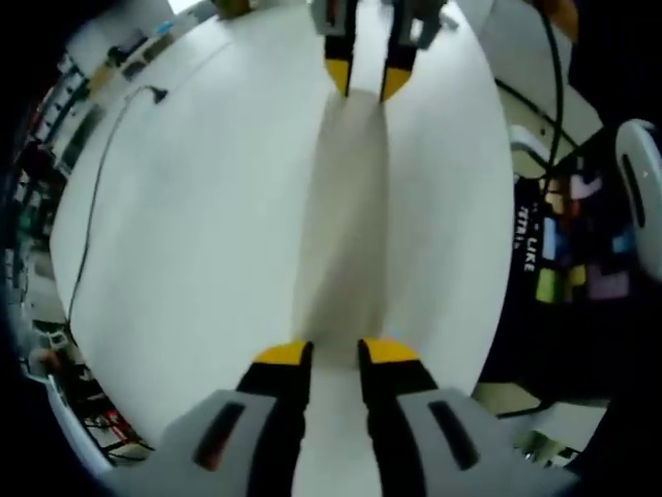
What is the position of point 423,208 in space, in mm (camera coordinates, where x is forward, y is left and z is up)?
(172, -73, 31)

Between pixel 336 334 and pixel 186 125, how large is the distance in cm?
32.0

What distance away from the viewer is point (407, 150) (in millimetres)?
186

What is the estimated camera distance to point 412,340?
14.7 centimetres

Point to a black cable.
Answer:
(95,197)

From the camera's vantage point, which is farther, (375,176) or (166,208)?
(166,208)

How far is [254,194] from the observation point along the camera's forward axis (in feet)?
0.592

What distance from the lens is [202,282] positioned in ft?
0.535

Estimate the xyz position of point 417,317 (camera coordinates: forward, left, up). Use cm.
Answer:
(15.1, -6.1, -5.5)

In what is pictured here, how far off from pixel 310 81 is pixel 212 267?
248mm

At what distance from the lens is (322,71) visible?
0.734 ft

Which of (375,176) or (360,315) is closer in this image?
(360,315)

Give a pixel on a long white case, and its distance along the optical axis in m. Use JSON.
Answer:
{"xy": [347, 217], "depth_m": 0.147}

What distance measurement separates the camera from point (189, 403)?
0.440 ft

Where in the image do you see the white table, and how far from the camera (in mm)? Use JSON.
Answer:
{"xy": [207, 228], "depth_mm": 175}

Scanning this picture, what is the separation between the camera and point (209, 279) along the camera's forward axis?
0.164 m

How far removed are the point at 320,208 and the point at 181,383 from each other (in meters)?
0.217

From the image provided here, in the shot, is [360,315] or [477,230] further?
[477,230]

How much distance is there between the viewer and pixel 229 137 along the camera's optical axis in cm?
20.0

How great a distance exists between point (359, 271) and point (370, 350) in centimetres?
5.5
